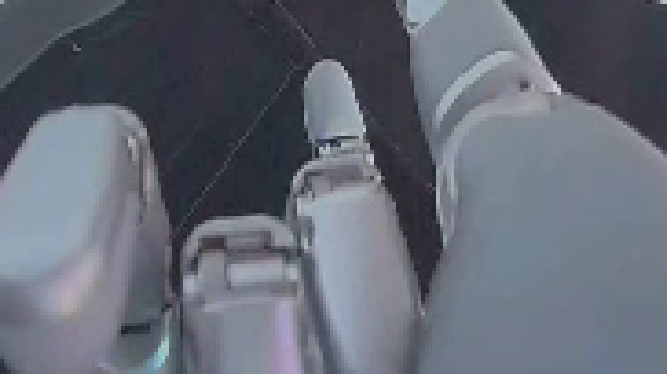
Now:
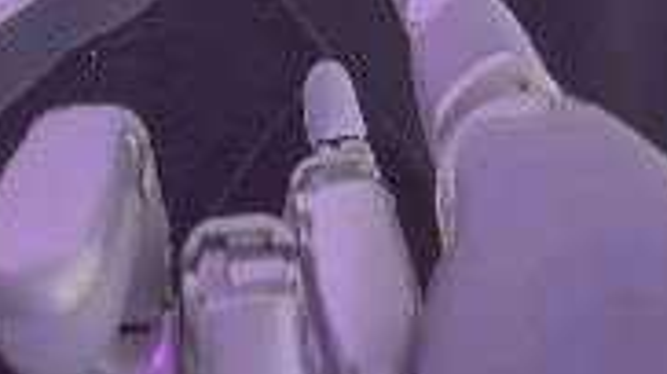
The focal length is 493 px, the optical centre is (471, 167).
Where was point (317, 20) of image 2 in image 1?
[300, 13]
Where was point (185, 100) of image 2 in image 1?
[167, 94]
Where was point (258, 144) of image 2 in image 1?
[241, 137]
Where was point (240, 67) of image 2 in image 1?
[222, 61]
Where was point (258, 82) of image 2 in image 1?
[240, 75]
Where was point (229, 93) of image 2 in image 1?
[211, 86]
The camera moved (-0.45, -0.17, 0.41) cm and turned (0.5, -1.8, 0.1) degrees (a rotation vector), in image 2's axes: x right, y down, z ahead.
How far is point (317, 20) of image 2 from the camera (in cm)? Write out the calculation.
Same point in image 1: (300, 13)
Lens distortion: too large to triangulate
Estimated depth ≈ 95.2 cm
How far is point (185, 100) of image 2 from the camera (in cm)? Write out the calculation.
Same point in image 1: (167, 94)
Lens distortion: too large to triangulate
Estimated depth ≈ 74.8 cm
